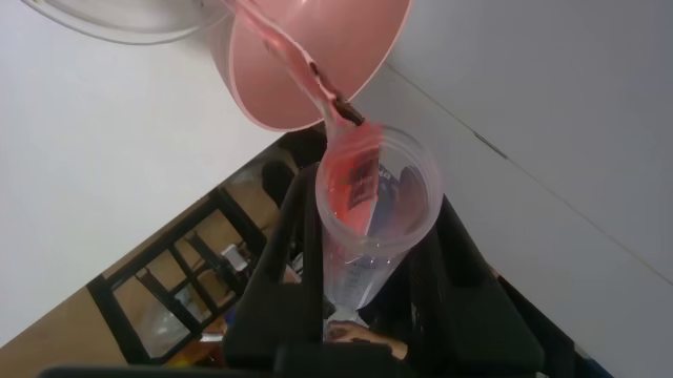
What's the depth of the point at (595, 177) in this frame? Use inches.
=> Looks like 11.7 inches.
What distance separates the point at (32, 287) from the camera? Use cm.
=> I'd say 28.5 centimetres.
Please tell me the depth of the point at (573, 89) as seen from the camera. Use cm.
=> Roughly 26.1 centimetres.
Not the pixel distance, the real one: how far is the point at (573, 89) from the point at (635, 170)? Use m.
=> Around 0.080 metres.
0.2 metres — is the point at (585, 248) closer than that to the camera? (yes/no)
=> no
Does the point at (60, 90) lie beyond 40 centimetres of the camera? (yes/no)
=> no
